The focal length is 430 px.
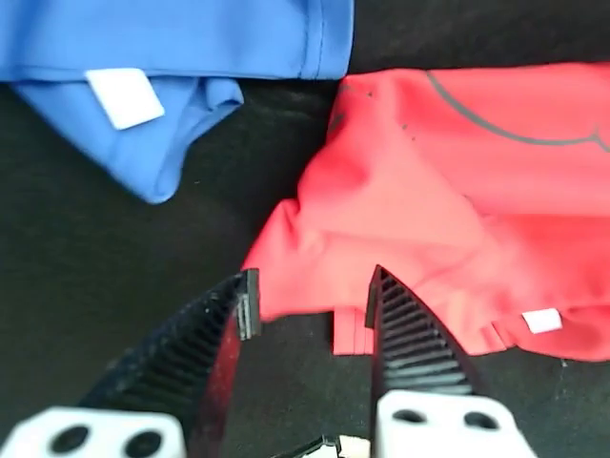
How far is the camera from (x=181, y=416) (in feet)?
0.256

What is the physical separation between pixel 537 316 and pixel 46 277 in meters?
0.231

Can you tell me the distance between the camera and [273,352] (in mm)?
220

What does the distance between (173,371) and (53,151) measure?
0.412 ft

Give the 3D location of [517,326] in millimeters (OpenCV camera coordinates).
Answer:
(110, 51, 215)

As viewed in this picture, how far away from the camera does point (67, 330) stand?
211 millimetres

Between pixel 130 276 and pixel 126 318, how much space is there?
0.080 feet

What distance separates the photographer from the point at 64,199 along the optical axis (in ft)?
0.600

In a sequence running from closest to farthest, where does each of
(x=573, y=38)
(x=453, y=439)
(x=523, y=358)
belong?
(x=453, y=439), (x=573, y=38), (x=523, y=358)

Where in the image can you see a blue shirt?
(182, 57)

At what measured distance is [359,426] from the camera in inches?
9.64

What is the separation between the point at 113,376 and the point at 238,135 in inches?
4.31

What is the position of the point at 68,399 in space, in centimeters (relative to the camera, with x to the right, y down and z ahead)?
(-12.0, 9.3, 23.0)

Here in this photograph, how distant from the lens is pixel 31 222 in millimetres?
186

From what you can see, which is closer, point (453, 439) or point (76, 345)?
point (453, 439)

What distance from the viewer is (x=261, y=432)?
0.244 metres

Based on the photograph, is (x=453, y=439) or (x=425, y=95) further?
(x=425, y=95)

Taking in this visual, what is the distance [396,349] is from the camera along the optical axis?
3.76 inches
